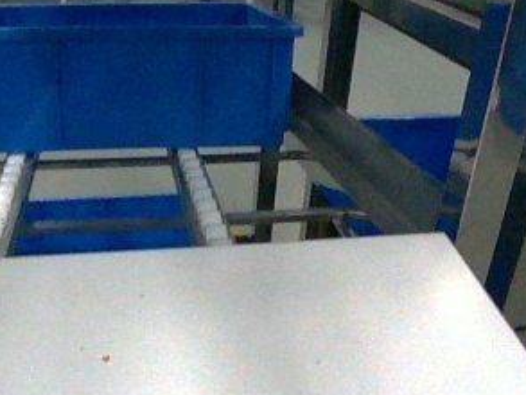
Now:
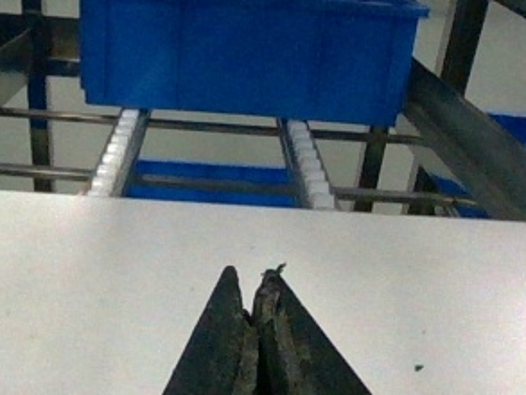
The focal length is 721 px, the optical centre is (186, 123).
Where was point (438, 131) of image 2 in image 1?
[324, 144]
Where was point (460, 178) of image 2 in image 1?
[348, 190]
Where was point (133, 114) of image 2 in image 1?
[19, 159]
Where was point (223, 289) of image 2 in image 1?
on the gripper
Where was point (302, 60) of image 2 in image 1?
[185, 87]
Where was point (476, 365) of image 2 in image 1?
[372, 389]
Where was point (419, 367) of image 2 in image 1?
out of view
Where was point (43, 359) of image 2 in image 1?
out of view
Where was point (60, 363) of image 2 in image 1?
out of view
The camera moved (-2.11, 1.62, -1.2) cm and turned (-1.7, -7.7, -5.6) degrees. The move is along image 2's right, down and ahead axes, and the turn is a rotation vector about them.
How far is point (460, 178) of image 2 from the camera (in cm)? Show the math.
Match in image 1: (348, 190)
Lens distortion: small
Corrected for the turn = (348, 190) rotated by (1.7, 7.7, 5.6) degrees = (446, 192)
Disparity in x = 446 - 460 = -14 px
Pixels from centre = 446 - 186 = 260 px
Depth = (focal length * move right - pixels from centre * move ahead) / disparity = (721 * (-2.11) - 260 * (-1.2)) / (-14) = (-1521.31 - (-312)) / (-14) = -1209.31 / (-14) = 86.4 cm
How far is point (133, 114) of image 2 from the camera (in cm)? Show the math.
Match in image 1: (19, 159)
Lens distortion: small
Corrected for the turn = (19, 159) rotated by (1.7, 7.7, 5.6) degrees = (117, 126)
Disparity in x = 117 - 133 = -16 px
Pixels from centre = 117 - 186 = -69 px
Depth = (focal length * move right - pixels from centre * move ahead) / disparity = (721 * (-2.11) - (-69) * (-1.2)) / (-16) = (-1521.31 - 82.8) / (-16) = -1604.11 / (-16) = 100.3 cm
